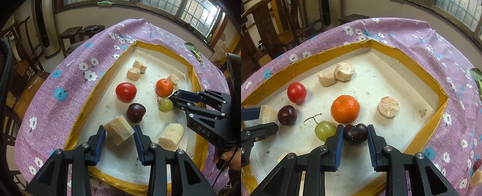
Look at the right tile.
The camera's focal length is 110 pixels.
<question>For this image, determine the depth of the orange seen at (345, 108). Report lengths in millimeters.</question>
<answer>Approx. 119 mm</answer>
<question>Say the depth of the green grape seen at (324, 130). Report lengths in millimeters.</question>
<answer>Approx. 111 mm</answer>
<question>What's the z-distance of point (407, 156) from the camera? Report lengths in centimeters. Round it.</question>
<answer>Approx. 7 cm</answer>
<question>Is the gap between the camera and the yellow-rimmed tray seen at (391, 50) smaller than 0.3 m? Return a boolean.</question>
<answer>True</answer>
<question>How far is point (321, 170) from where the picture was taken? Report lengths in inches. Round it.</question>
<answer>Approx. 2 in</answer>
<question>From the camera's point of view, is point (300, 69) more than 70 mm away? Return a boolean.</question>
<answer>True</answer>
